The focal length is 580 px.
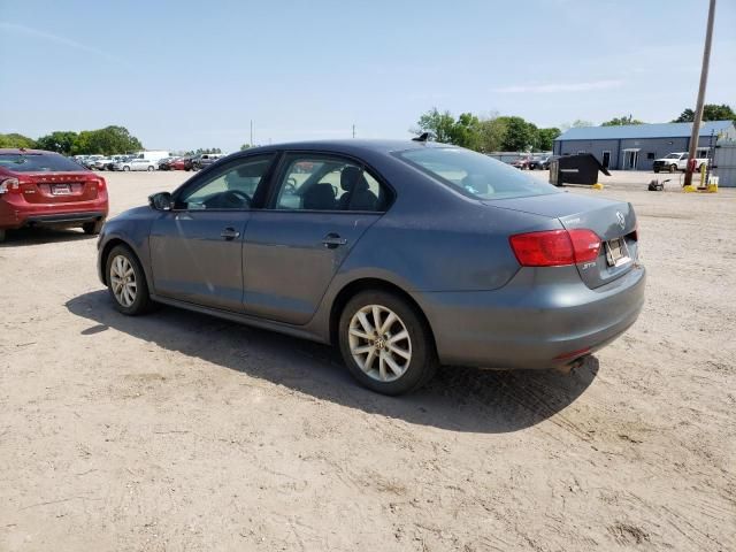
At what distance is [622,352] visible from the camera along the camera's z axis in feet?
15.1

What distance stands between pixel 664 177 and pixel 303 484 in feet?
150

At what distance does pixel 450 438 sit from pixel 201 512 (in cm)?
139

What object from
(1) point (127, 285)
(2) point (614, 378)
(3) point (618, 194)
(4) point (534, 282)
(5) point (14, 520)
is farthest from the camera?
(3) point (618, 194)

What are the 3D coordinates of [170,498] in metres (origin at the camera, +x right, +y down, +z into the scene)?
(-0.93, 1.05, 2.73)

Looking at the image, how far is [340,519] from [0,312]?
4.88 meters

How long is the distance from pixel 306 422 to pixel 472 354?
107cm

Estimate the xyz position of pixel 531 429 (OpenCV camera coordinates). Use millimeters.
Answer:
(960, 900, 3391)

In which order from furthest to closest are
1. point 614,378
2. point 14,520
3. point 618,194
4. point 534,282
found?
point 618,194 → point 614,378 → point 534,282 → point 14,520

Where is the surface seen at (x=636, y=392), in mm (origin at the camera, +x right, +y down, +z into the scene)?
(1796, 781, 3871)

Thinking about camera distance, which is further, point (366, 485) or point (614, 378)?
point (614, 378)

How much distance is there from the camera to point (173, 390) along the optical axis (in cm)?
395

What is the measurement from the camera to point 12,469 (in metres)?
2.98

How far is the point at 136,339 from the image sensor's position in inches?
196

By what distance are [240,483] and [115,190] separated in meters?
25.0

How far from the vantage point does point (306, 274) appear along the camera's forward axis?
13.3ft

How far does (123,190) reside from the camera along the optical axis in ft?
82.3

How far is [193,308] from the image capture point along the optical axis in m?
4.97

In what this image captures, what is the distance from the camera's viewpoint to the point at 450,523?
254 centimetres

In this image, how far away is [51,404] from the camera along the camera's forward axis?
12.2ft

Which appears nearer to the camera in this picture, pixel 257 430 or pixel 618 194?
pixel 257 430

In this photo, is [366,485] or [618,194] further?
[618,194]

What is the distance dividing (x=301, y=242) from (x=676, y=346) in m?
3.15
